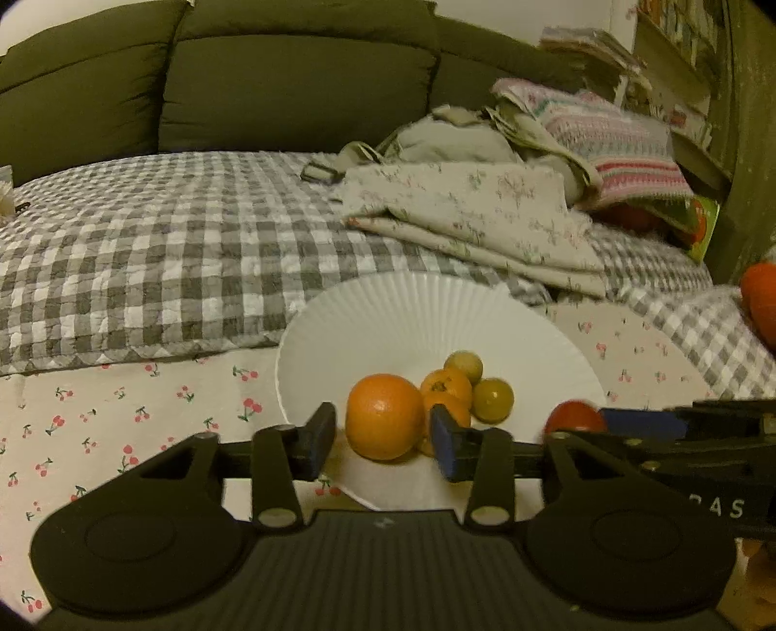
- Moving the red tomato located at (572,415) only sideways to close the gap with the orange located at (383,419), does it go left or right?
- Left
- Would light from a torch held at the orange located at (383,419) have to travel left or right across the picture to reach the red tomato located at (572,415)?
- Right
